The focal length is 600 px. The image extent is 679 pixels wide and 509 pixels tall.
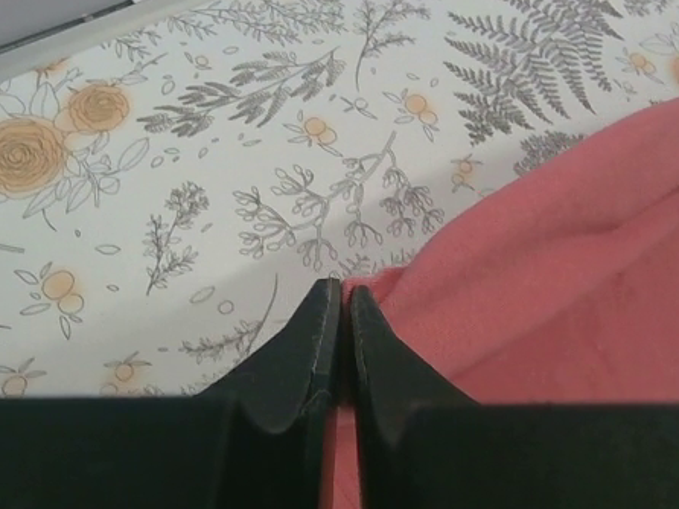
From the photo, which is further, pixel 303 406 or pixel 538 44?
pixel 538 44

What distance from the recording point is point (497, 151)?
31.5 centimetres

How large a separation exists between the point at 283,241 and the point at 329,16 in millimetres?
140

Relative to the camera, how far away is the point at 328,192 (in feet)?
0.945

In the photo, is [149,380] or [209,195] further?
[209,195]

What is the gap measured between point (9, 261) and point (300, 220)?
0.125 m

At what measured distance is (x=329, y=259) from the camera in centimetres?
27.6

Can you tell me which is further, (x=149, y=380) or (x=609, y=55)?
(x=609, y=55)

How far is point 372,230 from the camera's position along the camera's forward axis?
11.23 inches

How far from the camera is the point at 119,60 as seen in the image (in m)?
0.293

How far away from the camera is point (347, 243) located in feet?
0.922

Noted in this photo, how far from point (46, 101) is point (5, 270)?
8.4 centimetres

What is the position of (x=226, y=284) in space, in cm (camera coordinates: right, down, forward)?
(-4.9, 1.3, 26.3)

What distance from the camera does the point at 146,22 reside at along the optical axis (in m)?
0.310

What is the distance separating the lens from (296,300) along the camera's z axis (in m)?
0.266

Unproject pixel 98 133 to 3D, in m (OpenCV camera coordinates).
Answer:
(-0.113, -0.057, 0.277)

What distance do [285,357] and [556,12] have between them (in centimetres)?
34.6

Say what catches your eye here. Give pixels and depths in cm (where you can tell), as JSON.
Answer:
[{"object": "grey-and-orange floral cloth", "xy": [255, 144], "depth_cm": 29.0}, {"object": "coral-red t-shirt", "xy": [634, 233]}]
